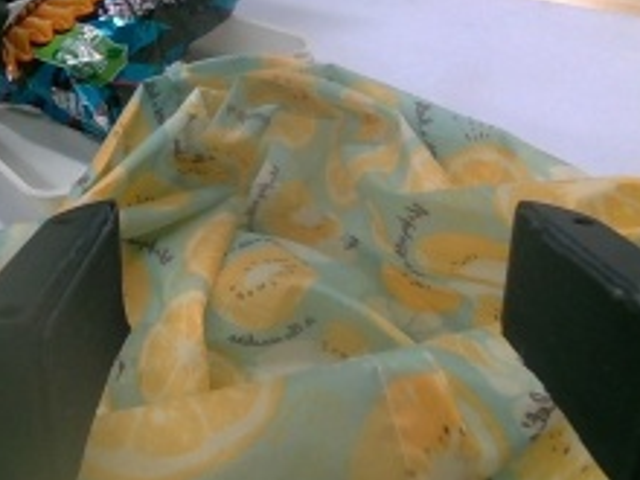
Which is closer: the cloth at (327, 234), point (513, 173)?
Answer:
point (513, 173)
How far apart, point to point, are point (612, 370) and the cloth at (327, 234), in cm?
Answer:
17.6
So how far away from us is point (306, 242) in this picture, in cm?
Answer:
25.6
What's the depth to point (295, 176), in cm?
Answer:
26.1
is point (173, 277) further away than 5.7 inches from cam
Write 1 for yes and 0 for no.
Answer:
1
